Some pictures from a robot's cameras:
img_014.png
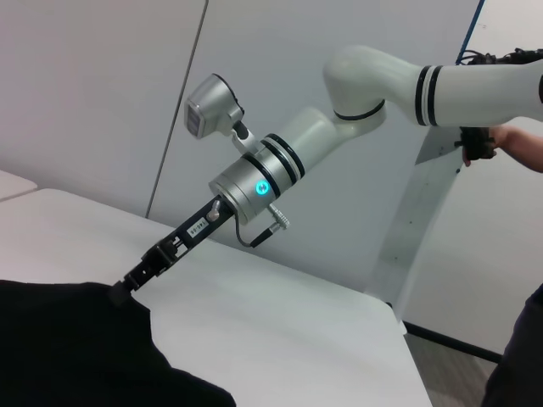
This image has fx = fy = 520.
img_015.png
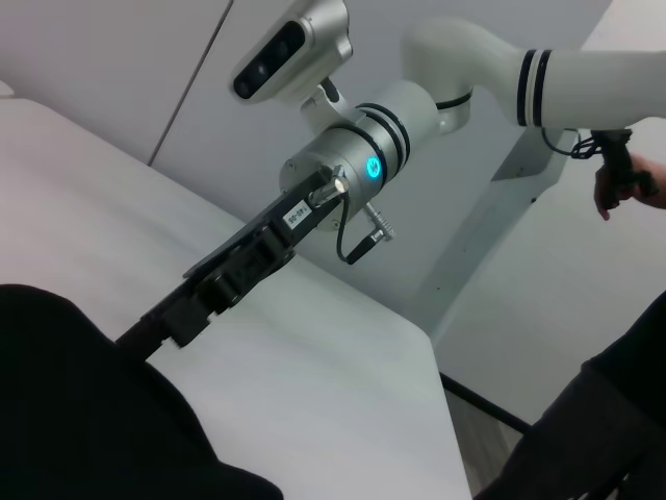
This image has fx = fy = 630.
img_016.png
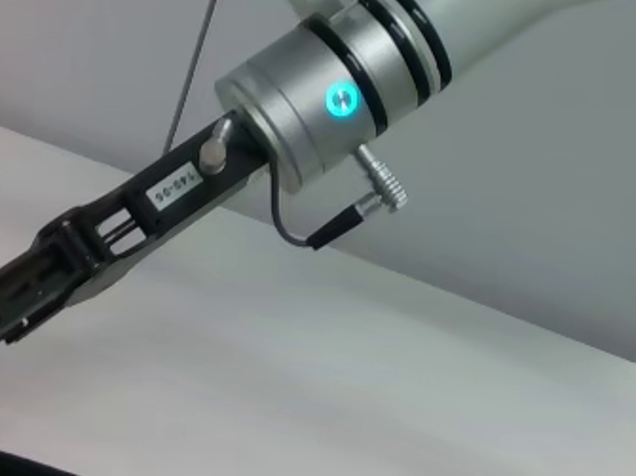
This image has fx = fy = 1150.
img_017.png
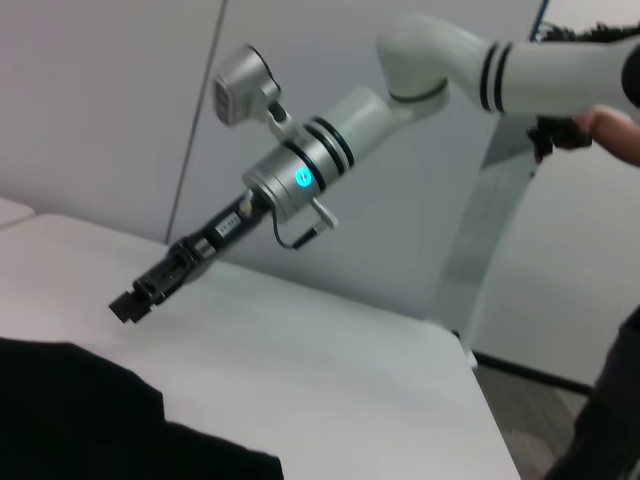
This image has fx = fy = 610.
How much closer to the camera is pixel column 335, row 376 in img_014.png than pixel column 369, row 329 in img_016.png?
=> 0.18 meters
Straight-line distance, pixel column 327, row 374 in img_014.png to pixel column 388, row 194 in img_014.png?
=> 0.37 meters
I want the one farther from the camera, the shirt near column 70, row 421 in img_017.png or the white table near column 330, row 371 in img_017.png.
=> the white table
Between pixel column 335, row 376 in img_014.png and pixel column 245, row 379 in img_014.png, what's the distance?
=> 0.11 meters
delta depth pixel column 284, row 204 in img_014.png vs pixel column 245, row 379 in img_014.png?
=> 0.35 meters
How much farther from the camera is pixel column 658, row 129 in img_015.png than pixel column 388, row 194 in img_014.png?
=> 1.51 meters
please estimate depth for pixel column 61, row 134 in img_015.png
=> 0.72 meters
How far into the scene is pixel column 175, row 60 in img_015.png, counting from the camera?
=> 0.77 meters
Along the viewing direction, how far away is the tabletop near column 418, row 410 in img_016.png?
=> 0.62 meters
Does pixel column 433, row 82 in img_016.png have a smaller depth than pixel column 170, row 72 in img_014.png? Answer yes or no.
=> yes
